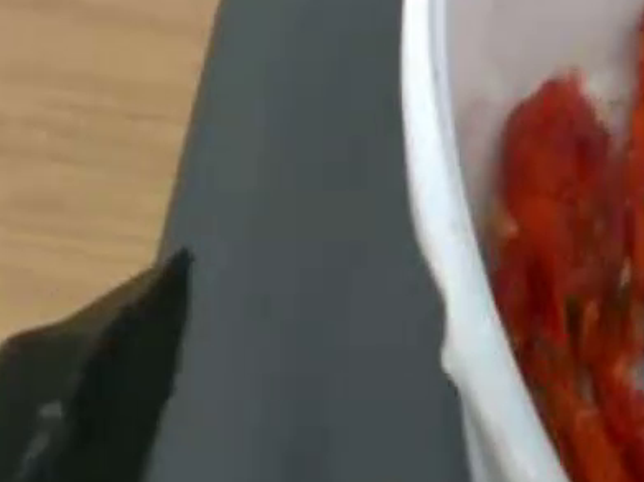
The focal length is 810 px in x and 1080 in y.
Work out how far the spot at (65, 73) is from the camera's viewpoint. About 24.8 cm.
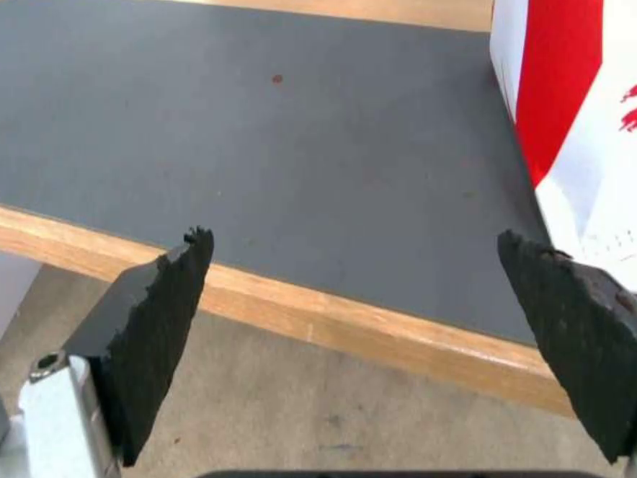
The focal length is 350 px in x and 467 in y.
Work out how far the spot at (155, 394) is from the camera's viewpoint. About 9.3 cm.
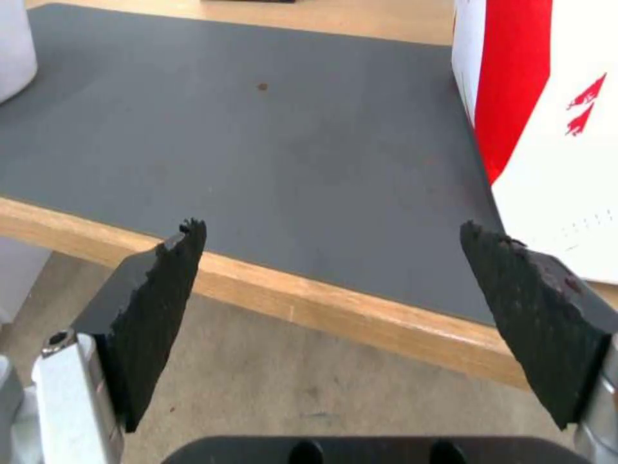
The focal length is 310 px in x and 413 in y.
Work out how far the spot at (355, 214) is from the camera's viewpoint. About 25.2 cm.
